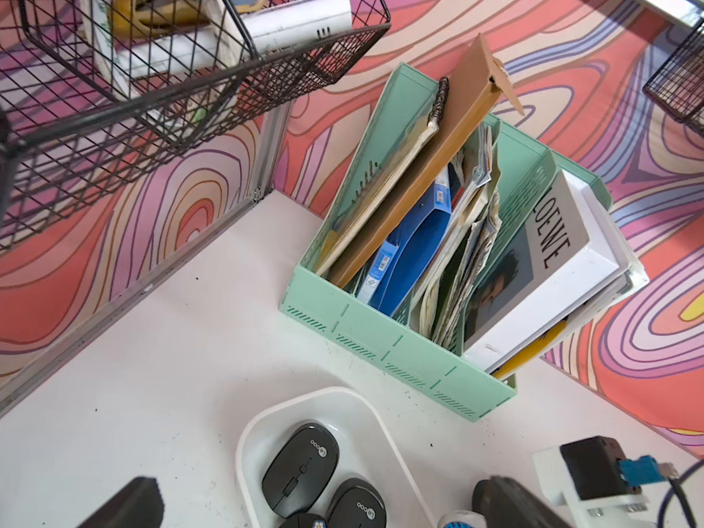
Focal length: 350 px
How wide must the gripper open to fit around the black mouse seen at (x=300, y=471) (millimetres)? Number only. 57
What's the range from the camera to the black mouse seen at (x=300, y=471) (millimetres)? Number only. 349
